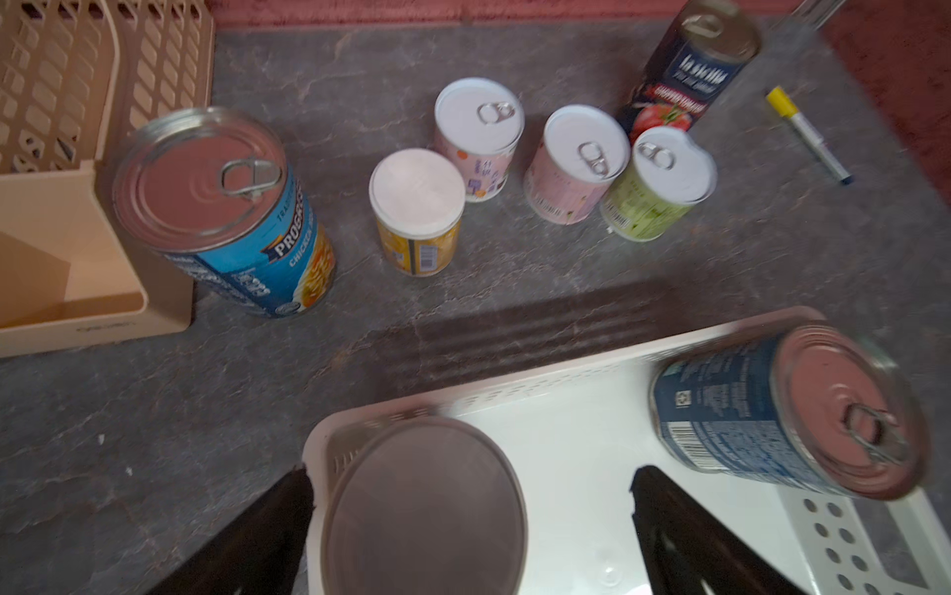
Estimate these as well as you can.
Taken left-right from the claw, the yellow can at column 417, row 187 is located 0.037 meters left.
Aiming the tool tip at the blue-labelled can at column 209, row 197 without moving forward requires 0.137 meters left and 0.052 meters up.
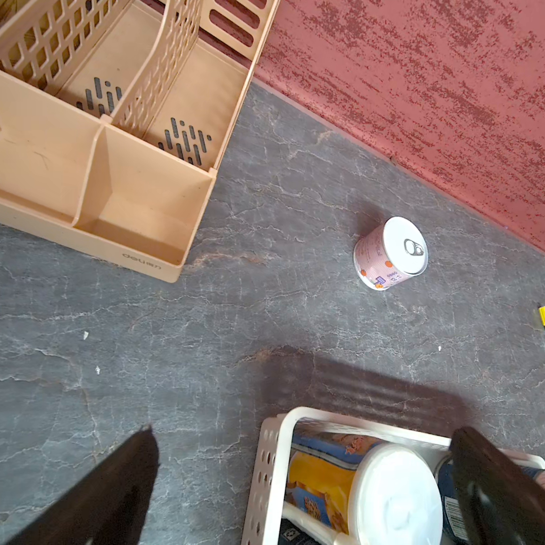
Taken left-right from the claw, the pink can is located 0.105 meters right.
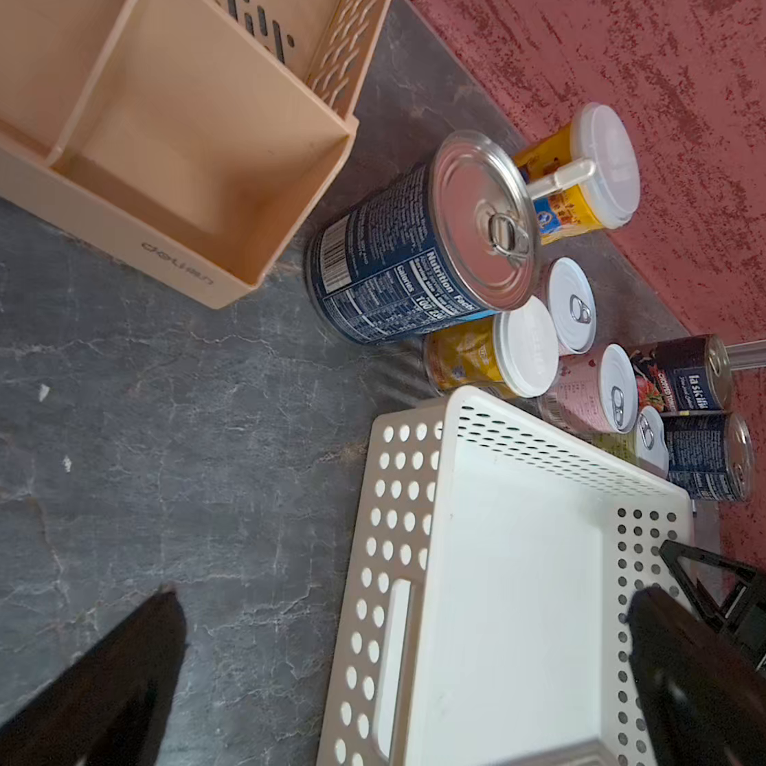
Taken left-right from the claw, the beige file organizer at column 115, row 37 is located 0.096 meters left.
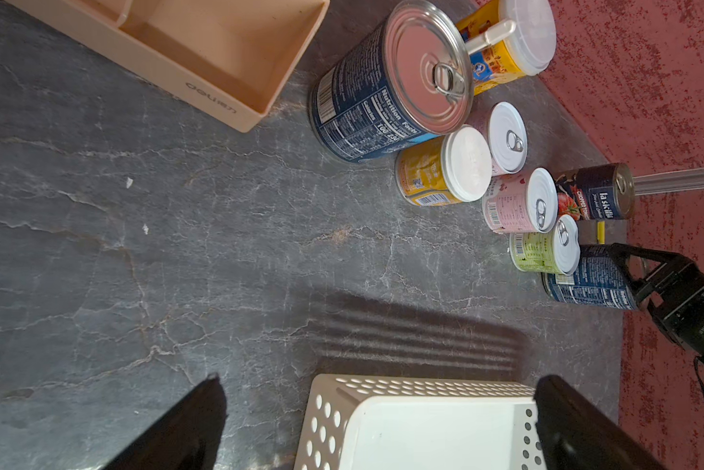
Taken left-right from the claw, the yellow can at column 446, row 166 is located 0.058 meters right.
